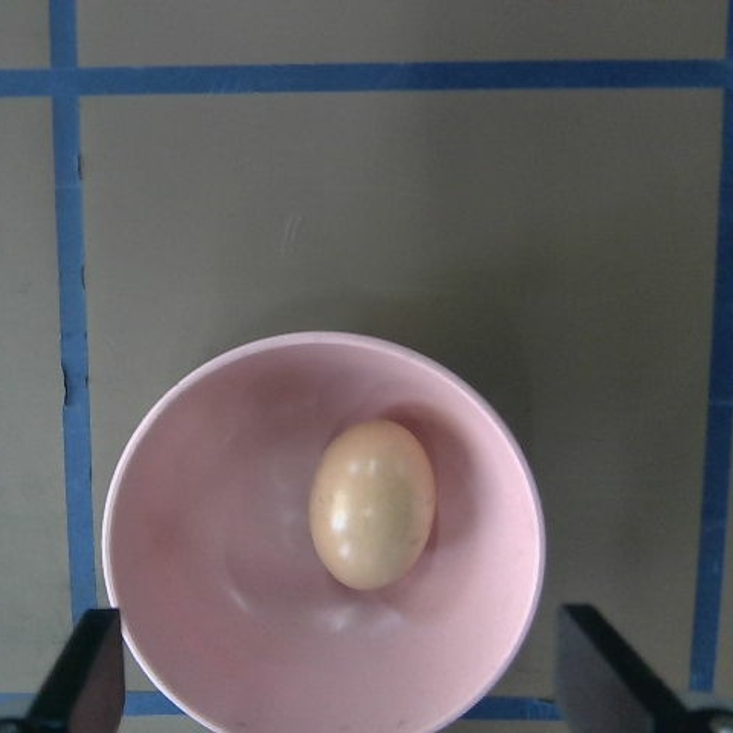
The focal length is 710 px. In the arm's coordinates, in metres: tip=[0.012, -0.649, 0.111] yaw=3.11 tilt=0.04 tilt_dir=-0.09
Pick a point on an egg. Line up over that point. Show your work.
Egg: pixel (374, 495)
Going straight down, the gripper lands at: (326, 521)
Offset right in the image ~ 0.016 m
Offset up in the image ~ 0.010 m
Image right, in the arm's axes = (cos(yaw), sin(yaw)) = (cos(3.11), sin(3.11)) = (-1.000, 0.032)
Image up, in the arm's axes = (-sin(yaw), cos(yaw)) = (-0.032, -1.000)
Move = offset right * image right + offset up * image up = 0.016 * (-1.000, 0.032) + 0.010 * (-0.032, -1.000) = (-0.016, -0.009) m
New position = tip + move = (0.012, -0.649) + (-0.016, -0.009) = (-0.004, -0.658) m
Length of the move = sqrt((-0.016)**2 + (-0.009)**2) = 0.018 m
Lined up already (within 0.02 m)? 0.018 < 0.02, so yes
